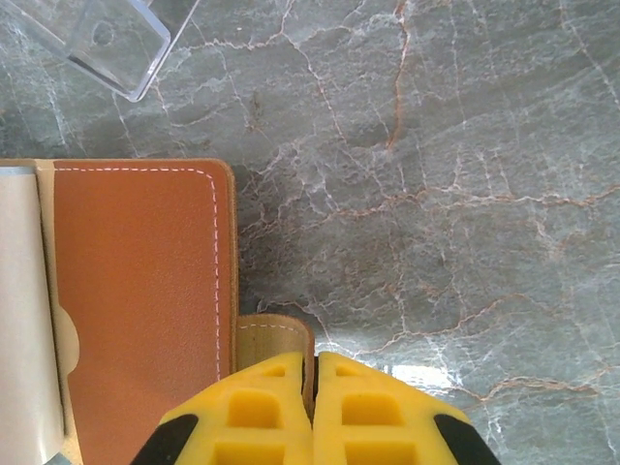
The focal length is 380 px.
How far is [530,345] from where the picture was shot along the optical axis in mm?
109

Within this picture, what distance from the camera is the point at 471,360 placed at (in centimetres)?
11.2

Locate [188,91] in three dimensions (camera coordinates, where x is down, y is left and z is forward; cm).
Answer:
(-4.1, 3.7, 11.1)

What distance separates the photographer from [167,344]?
10.2cm

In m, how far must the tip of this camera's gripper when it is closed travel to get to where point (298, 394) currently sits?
0.024

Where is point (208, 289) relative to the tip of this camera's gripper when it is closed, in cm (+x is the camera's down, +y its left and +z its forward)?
(-2.0, 2.7, 0.4)

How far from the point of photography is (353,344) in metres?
0.116

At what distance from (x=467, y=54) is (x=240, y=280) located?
90 millimetres

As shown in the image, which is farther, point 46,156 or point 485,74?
point 46,156

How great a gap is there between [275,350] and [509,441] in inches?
3.03

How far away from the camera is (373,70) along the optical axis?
0.103 metres

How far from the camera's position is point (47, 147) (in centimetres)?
12.0

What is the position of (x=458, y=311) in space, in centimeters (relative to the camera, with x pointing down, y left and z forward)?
(2.4, -4.2, 11.0)

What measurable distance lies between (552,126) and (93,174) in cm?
12.2

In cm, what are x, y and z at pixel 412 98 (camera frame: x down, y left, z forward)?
(-3.6, -2.7, 10.2)

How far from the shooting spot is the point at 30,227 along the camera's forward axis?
10.3 cm

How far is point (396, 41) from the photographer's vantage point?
0.330 feet

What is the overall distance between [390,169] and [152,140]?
0.072 metres

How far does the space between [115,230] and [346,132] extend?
6.8 centimetres

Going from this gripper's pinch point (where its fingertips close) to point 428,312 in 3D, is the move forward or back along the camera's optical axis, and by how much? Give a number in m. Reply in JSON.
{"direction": "forward", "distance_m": 0.018}

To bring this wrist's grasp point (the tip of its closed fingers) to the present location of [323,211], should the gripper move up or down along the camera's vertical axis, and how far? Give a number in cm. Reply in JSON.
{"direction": "up", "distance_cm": 4.0}

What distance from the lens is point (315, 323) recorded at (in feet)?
0.383

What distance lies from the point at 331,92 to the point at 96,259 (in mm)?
80
